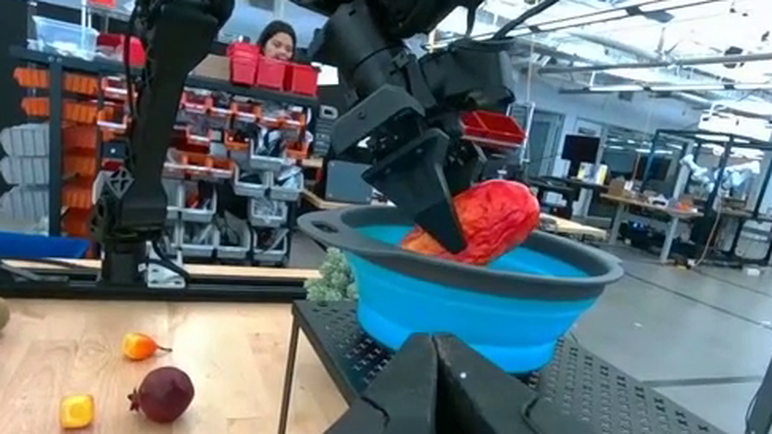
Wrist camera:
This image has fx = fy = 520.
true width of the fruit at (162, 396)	1.9 inches.
